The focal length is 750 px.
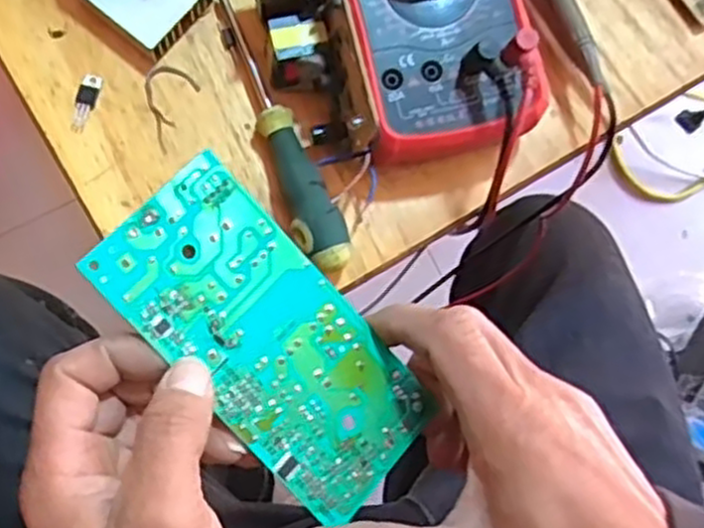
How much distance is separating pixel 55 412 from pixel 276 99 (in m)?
0.193

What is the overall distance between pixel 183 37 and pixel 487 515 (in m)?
0.269

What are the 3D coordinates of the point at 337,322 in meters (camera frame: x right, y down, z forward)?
(-0.007, 0.024, 0.316)

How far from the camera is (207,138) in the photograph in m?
0.376

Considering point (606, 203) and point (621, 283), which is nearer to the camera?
point (621, 283)

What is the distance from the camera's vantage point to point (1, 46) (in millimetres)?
372

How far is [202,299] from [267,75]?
0.459 feet

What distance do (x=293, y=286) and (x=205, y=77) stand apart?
0.138 meters

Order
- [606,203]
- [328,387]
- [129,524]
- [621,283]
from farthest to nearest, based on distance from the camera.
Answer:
[606,203], [621,283], [328,387], [129,524]

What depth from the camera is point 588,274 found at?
0.637 meters

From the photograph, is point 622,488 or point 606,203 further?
point 606,203

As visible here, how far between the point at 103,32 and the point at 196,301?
0.175m

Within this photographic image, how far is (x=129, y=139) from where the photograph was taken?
0.372 metres

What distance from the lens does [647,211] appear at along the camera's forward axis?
0.999 m

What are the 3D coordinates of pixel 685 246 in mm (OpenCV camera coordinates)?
(401, -21, 989)

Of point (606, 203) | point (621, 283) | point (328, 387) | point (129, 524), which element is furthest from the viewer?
point (606, 203)

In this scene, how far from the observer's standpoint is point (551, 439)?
282 mm

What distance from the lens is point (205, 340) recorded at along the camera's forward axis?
0.949ft

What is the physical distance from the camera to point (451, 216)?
0.386 meters

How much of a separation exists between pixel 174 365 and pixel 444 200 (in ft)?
0.561

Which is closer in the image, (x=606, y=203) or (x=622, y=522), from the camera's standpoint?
(x=622, y=522)

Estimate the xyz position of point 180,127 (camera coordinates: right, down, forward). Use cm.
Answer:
(-8.8, -7.0, 37.6)

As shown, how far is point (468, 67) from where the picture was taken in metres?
0.359
